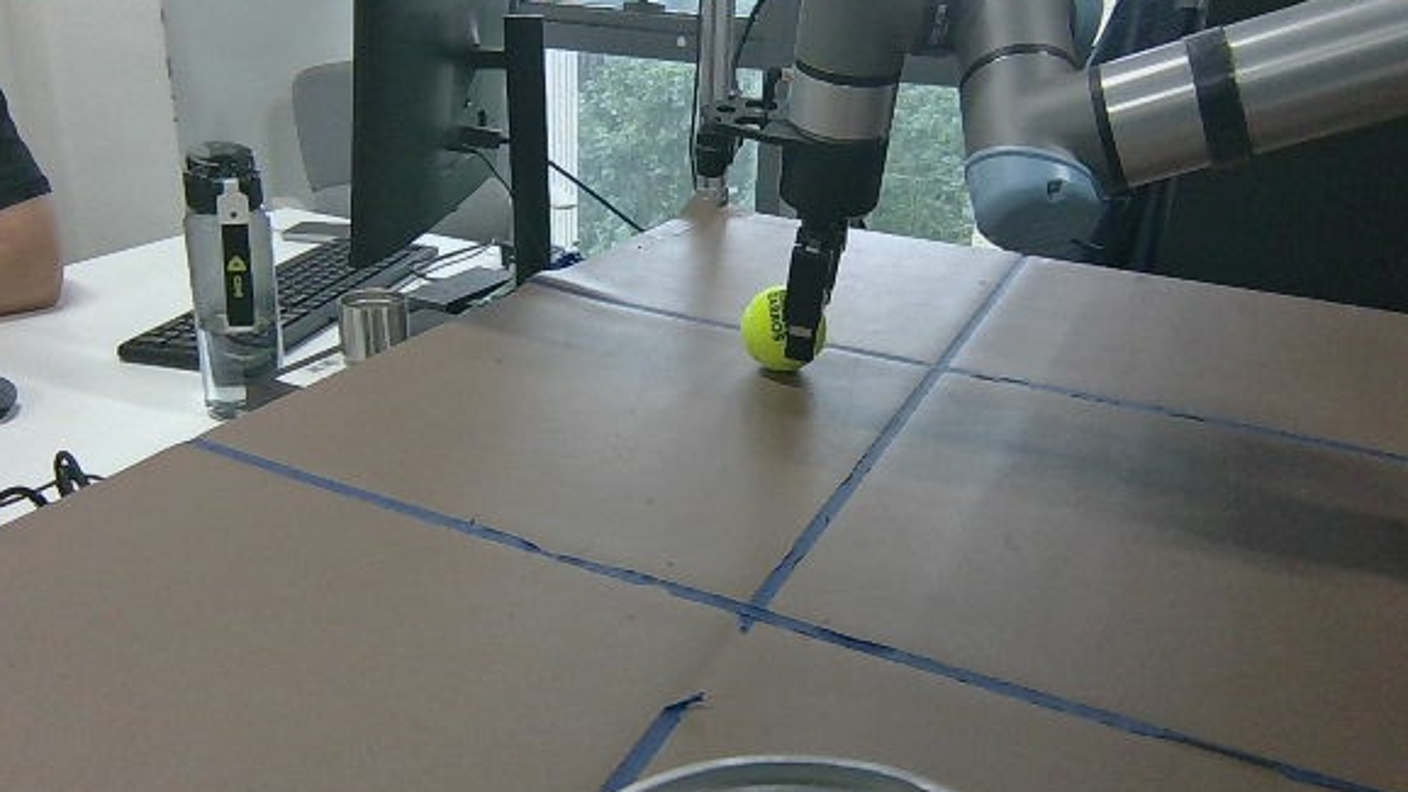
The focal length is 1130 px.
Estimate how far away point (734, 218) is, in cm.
138.7
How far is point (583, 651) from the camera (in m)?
0.55
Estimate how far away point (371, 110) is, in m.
0.96
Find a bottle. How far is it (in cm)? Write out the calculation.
Location: (225, 222)
Edges: (216, 141), (246, 395)
Apparent size = √((246 - 216)² + (395 - 141)²) = 256 px
True size ≈ 21.7 cm
Distance from the camera = focal length · true size / apparent size = 1130 · 21.7 / 256 = 95.8 cm
